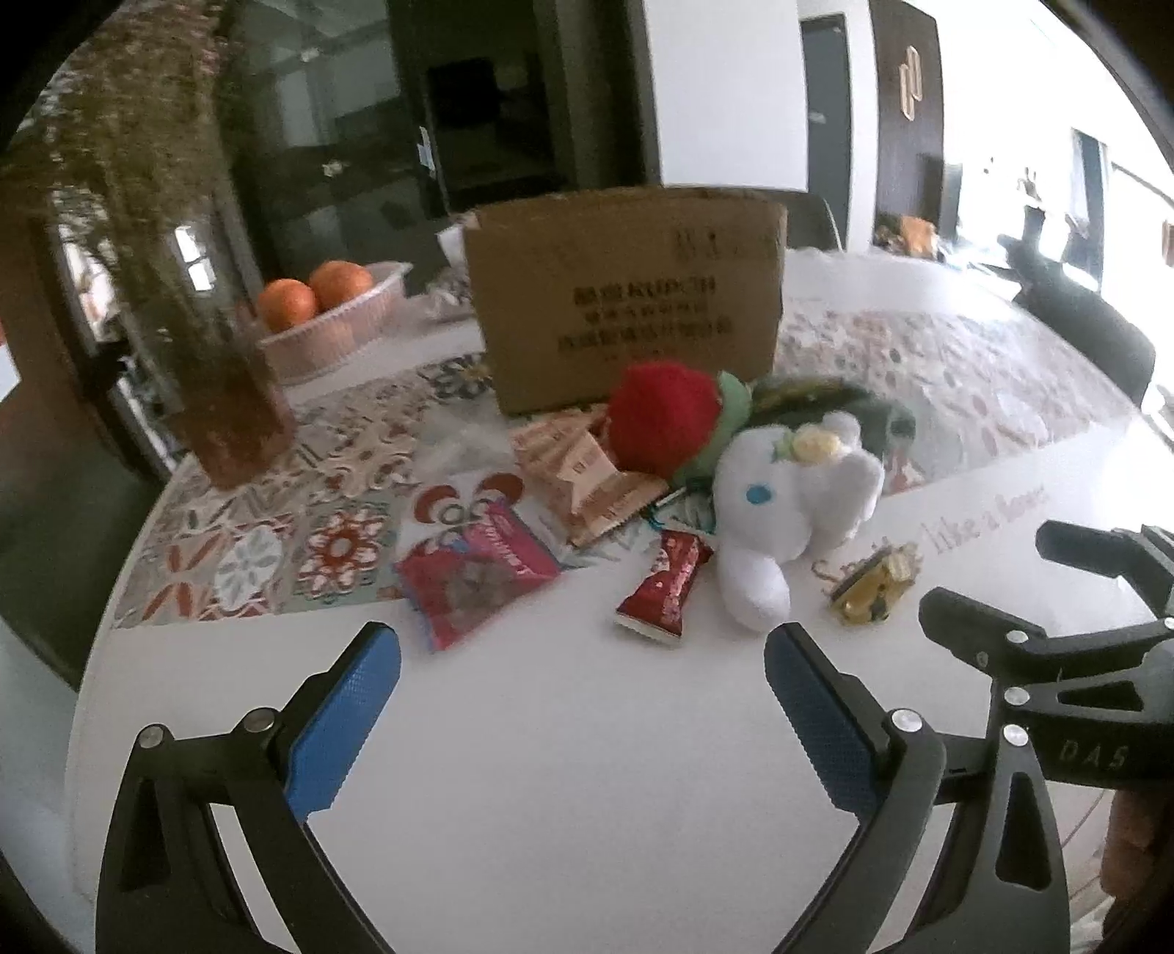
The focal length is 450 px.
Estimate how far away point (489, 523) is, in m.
0.24
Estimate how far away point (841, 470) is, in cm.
19.1
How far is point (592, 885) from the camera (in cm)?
13.2
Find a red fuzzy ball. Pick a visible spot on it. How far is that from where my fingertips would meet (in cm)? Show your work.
Where the fingertips would meet: at (580, 616), depth ≈ 13.1 cm
Red fuzzy ball: at (666, 405), depth ≈ 24.9 cm
Forward = object depth − fingertip depth = 24.9 − 13.1 = 11.8 cm
Right of the fingertips ≈ 4.8 cm
Down from the fingertips ≈ -8.8 cm
Total distance = √(forward² + right² + down²) = √(11.8² + 4.8² + (-8.8)²) = 15.5 cm
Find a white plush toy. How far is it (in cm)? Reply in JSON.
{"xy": [792, 494], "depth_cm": 20.4}
